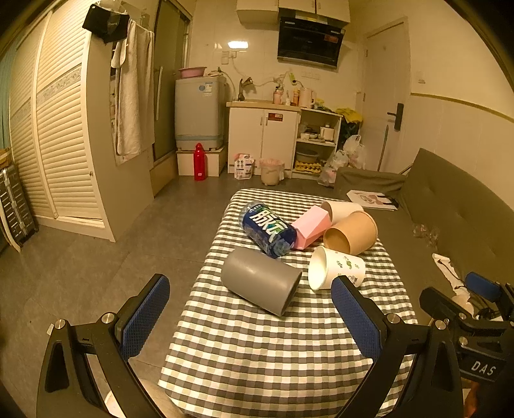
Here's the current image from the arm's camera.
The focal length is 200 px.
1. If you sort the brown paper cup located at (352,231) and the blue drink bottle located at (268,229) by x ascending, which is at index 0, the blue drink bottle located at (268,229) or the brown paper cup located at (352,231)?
The blue drink bottle.
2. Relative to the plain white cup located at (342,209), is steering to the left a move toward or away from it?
Away from.
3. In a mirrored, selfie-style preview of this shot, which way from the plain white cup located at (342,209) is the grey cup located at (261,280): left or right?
Right.
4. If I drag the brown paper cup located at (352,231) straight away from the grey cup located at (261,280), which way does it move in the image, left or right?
Right.
